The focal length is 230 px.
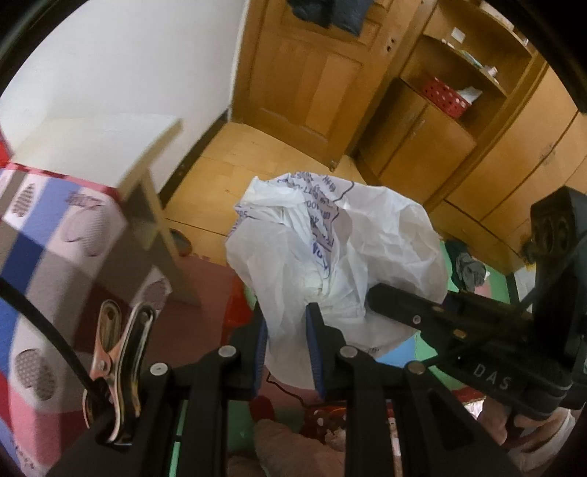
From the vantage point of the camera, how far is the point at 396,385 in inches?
2.46

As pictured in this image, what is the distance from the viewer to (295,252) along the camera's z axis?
11.6cm

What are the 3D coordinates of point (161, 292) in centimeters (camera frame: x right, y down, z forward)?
(-17.6, 6.0, 28.4)

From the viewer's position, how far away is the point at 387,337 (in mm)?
121

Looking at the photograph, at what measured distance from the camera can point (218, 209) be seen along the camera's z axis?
3.561 feet

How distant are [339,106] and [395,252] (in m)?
1.285

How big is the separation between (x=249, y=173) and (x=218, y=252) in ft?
1.777

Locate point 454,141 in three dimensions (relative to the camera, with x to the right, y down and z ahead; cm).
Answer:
(88.4, -56.7, 81.5)

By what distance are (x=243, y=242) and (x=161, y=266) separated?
0.496 meters

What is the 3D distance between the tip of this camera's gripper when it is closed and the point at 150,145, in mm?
230

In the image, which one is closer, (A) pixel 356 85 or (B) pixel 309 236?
(B) pixel 309 236

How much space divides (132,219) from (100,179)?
0.555 ft

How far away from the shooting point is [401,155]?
3.558 feet

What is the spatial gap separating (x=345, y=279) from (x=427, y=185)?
135.0 cm

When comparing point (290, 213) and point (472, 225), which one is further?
point (472, 225)

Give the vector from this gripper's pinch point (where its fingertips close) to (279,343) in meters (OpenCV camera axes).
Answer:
(-0.002, 0.011, -0.025)

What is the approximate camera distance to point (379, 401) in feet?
0.173

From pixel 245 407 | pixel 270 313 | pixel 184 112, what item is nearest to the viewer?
pixel 270 313

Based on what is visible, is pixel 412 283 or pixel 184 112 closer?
pixel 412 283

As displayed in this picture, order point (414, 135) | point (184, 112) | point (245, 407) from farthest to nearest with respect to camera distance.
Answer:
1. point (414, 135)
2. point (184, 112)
3. point (245, 407)

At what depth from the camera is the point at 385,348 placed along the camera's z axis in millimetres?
120

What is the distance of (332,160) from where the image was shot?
1375 millimetres

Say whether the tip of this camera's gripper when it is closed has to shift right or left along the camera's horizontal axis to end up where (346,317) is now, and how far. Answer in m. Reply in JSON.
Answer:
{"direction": "right", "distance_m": 0.037}

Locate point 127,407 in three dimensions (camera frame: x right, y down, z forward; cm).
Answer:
(-4.7, 4.7, 4.2)

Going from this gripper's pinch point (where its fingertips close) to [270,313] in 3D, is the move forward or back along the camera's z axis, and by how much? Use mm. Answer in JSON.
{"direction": "back", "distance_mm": 26}

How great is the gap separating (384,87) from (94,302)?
57.42 inches

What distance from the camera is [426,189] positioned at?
1133mm
